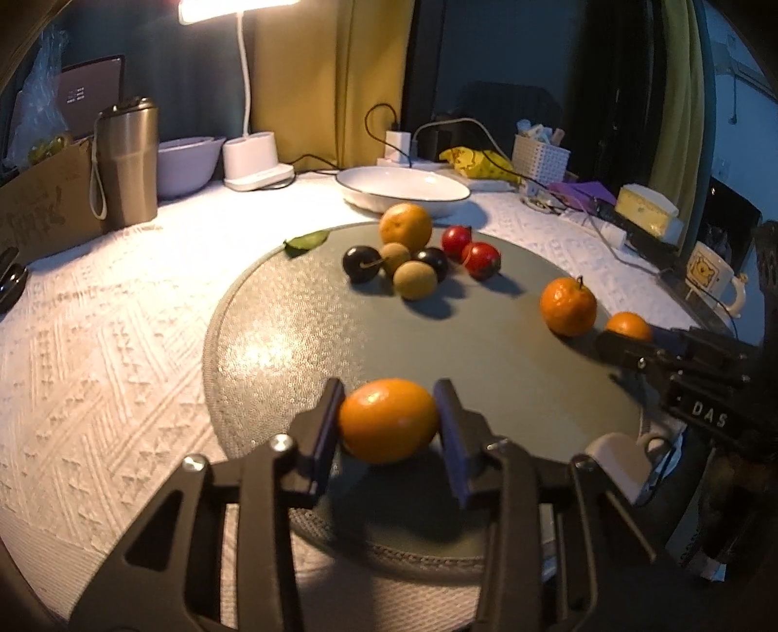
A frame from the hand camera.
### I'm curious how wide the small orange is. In centimetres, please.
3.4

### What's the length of the vector from the round grey mat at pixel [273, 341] to the small orange at pixel [388, 421], in centimetres?
9.5

### I'd like to know which is nearer the camera: the round grey mat or the small orange.
small orange

